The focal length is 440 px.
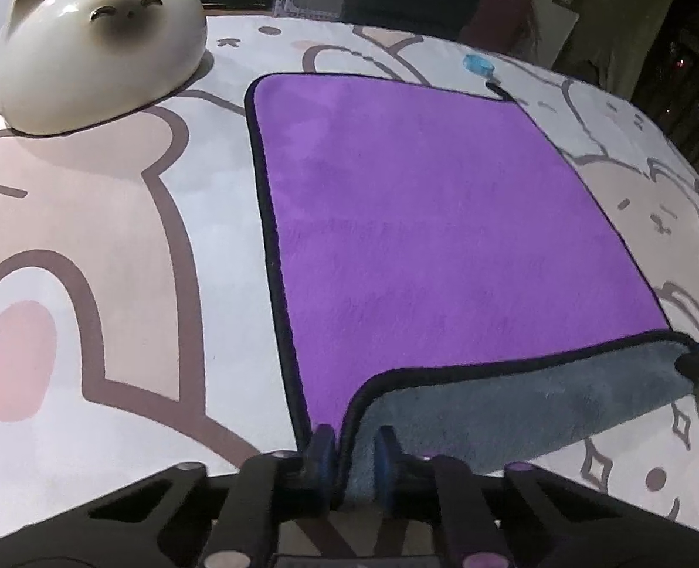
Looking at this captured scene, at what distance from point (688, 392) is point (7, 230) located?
18.47 inches

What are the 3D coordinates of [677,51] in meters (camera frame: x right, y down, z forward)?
(2.135, -1.639, 1.994)

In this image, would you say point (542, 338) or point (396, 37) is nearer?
point (542, 338)

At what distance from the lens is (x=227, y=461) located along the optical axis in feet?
0.52

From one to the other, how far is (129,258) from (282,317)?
87mm

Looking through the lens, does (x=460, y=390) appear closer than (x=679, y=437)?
Yes

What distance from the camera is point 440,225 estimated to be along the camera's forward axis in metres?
0.27

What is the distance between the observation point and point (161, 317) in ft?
0.62

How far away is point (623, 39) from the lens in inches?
86.25

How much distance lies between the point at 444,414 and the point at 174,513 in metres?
0.13

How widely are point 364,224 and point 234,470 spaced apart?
0.15 meters

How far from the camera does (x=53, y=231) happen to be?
20.3cm

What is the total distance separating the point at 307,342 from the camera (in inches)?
7.72

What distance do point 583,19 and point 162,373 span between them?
3.17 meters

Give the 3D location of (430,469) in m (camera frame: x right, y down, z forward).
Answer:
(0.019, 0.043, 0.095)

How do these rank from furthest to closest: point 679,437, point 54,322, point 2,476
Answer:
point 679,437 > point 54,322 > point 2,476

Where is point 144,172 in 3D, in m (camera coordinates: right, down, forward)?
(-0.126, -0.072, 0.244)

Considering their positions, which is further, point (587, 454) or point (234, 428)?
point (587, 454)

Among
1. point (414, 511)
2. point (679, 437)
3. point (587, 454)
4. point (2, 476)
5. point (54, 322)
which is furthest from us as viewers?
point (679, 437)

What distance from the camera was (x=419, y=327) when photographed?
216 millimetres

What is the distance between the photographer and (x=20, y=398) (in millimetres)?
149

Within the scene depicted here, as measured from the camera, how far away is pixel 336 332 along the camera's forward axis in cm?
20.3
